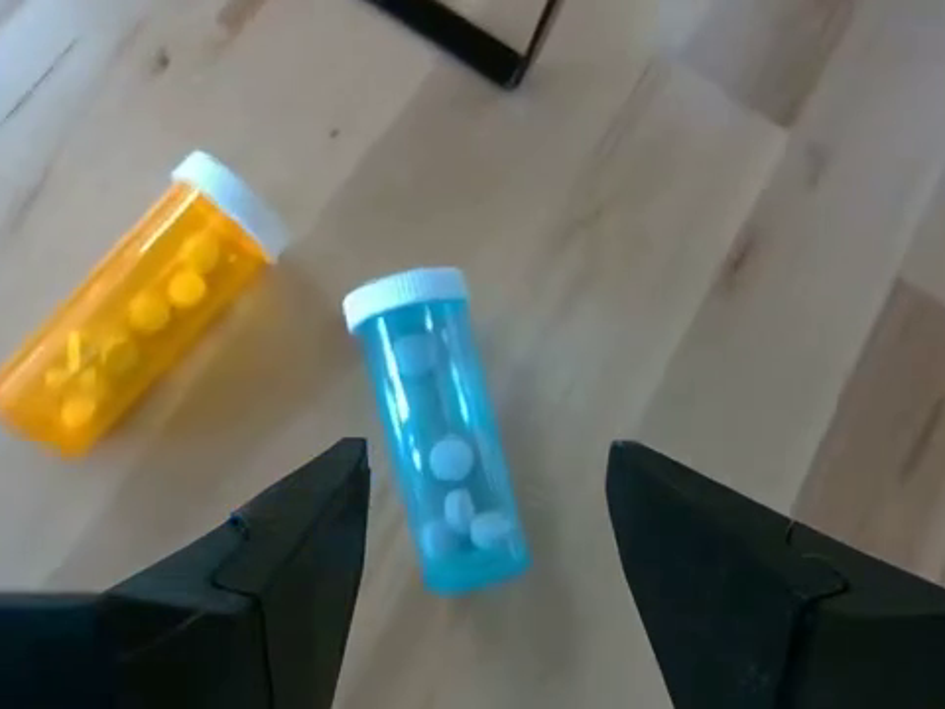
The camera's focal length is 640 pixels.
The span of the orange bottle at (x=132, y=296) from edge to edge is 0.9 inches.
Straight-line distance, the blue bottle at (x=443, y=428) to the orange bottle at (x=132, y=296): 2.7 inches.
